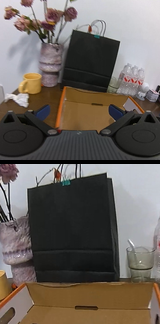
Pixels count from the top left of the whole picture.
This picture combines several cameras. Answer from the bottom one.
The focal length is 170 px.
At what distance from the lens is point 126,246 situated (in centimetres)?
54.8

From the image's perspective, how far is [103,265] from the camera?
45.9 cm

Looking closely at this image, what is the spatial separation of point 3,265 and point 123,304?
588 millimetres

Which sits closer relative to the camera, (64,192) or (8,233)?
(64,192)

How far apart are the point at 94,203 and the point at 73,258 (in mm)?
167

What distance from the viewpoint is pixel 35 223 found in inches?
20.04

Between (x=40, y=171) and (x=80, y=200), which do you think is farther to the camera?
(x=40, y=171)

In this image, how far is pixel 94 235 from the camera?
17.71 inches

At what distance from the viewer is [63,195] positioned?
1.538 ft

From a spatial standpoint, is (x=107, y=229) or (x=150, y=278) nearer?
(x=107, y=229)

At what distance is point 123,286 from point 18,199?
1.680 feet

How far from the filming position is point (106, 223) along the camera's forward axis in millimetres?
429

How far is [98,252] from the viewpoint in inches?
17.94

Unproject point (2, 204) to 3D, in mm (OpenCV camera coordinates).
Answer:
(-287, -158, 584)

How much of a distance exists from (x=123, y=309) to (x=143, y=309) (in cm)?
4.7

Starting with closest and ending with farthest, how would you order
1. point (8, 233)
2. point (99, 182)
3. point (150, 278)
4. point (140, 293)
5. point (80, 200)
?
point (140, 293)
point (99, 182)
point (80, 200)
point (150, 278)
point (8, 233)

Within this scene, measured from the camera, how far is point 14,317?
1.177 ft

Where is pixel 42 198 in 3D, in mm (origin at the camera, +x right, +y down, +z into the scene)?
(-111, -140, 491)

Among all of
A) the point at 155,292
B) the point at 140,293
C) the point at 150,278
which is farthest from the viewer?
the point at 150,278

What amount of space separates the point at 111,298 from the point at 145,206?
30.5 centimetres

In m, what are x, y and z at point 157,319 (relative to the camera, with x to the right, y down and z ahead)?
(0.142, 0.133, 0.269)

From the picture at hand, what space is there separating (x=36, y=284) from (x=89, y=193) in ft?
0.89

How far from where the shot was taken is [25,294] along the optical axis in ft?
1.39
